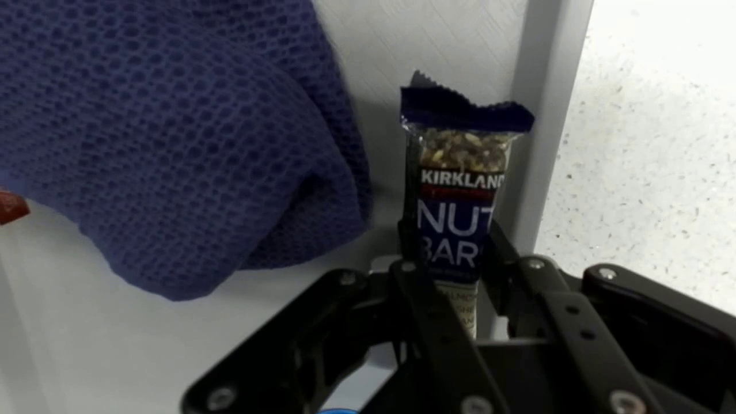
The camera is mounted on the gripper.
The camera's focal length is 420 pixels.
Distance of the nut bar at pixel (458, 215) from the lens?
Around 14.6 centimeters.
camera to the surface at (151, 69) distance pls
The camera is 13.2 centimeters from the surface at (151, 69).
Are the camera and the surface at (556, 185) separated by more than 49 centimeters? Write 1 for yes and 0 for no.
0
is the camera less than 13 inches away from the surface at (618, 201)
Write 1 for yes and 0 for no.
1
